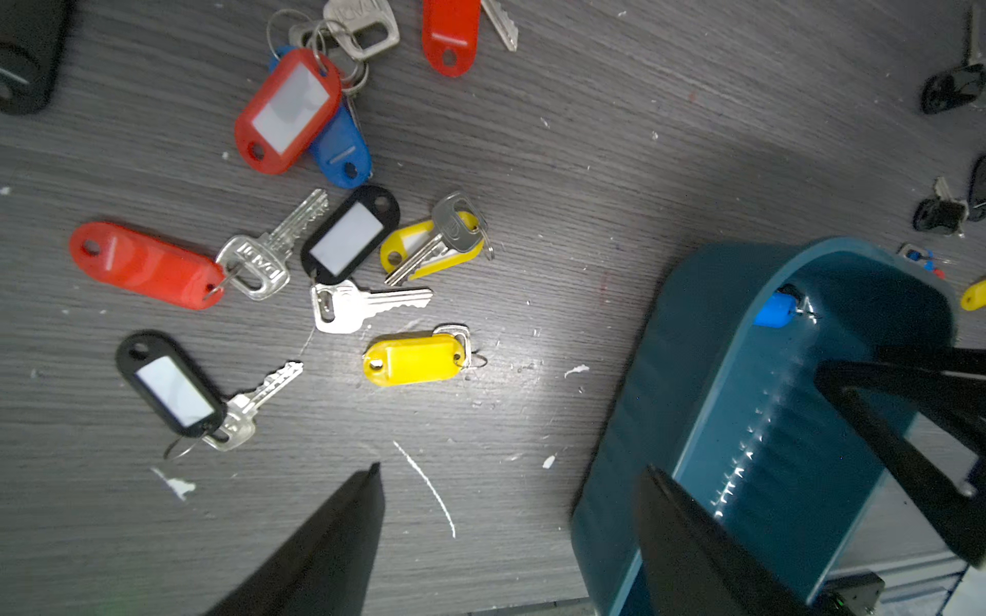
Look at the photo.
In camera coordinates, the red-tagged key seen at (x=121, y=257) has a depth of 13 centimetres.
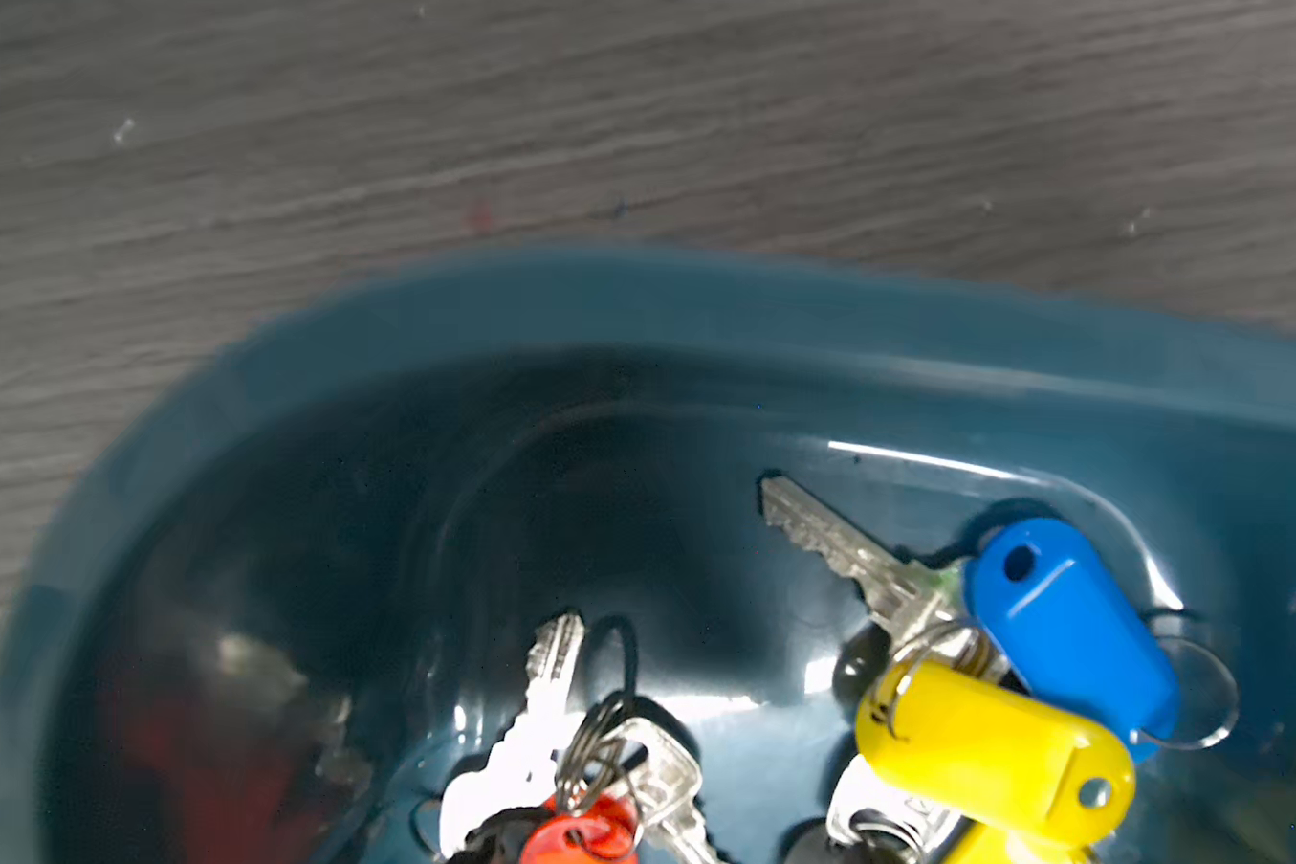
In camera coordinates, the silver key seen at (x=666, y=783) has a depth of 12 centimetres.
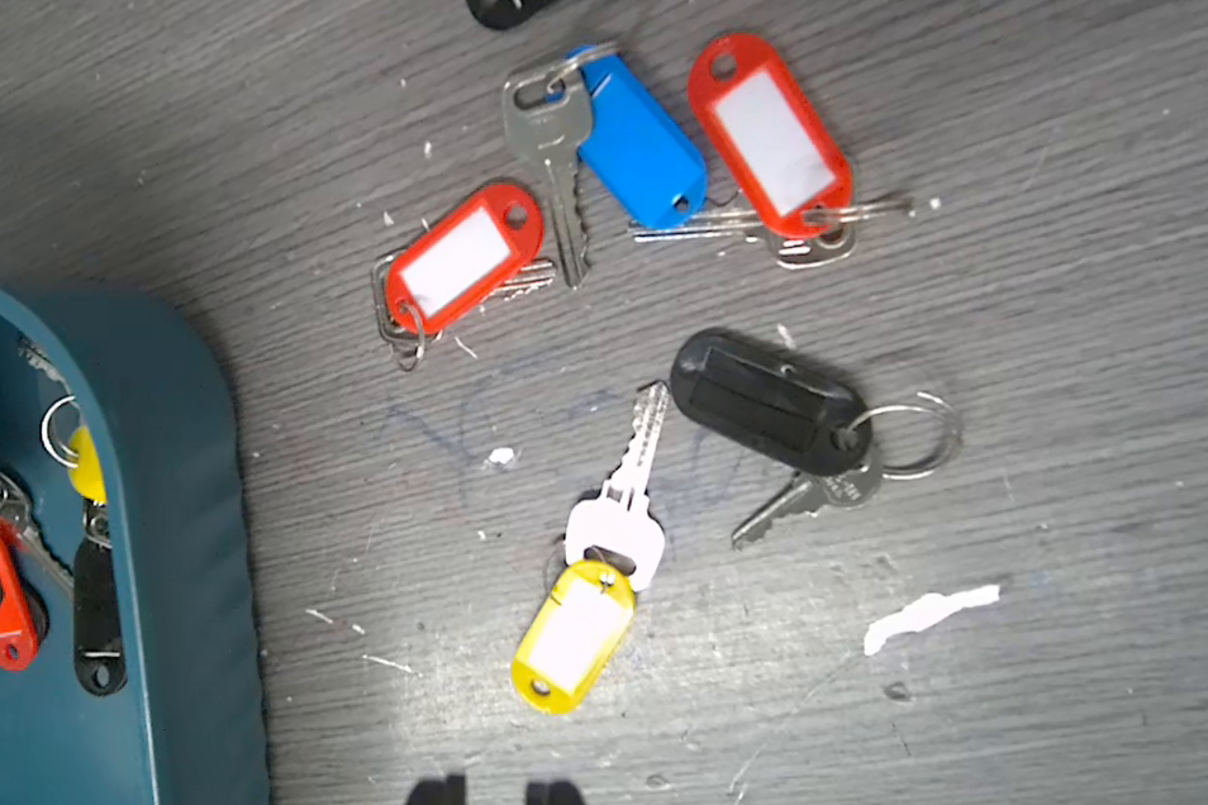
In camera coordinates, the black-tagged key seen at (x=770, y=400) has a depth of 21 centimetres.
